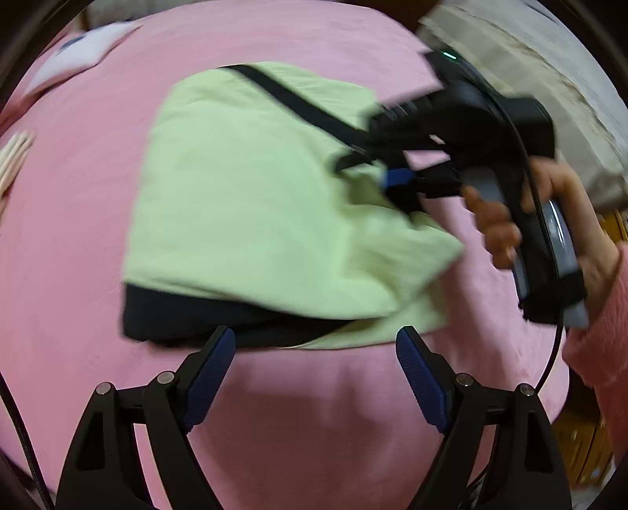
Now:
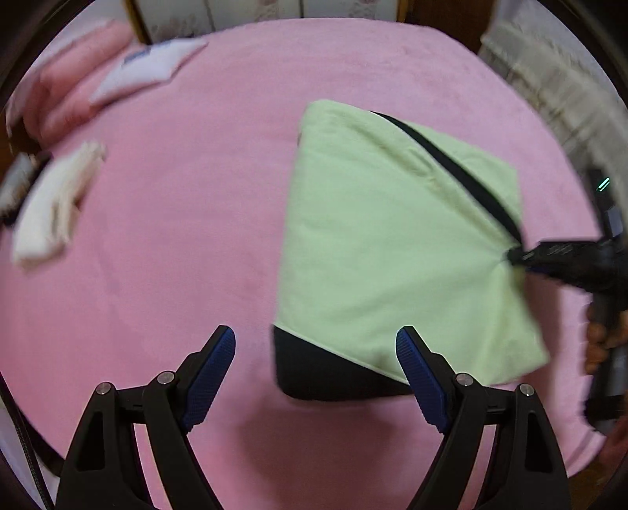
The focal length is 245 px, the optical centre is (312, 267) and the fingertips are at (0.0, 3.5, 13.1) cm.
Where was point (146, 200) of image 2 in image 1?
[57, 180]
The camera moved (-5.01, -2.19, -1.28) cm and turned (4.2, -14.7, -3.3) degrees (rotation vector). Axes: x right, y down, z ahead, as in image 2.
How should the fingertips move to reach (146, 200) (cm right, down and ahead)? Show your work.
Match in image 1: (57, 180)
Lens distortion: too large to triangulate
Depth ≈ 24.7 cm
Right of the camera ≈ -20.8 cm
Down from the camera ≈ -8.4 cm
Offset = (right, down, depth) − fingertips = (-20.8, -8.4, 24.7) − (0.0, 3.5, 13.1) = (-20.8, -11.9, 11.6) cm
Between the fingers? no
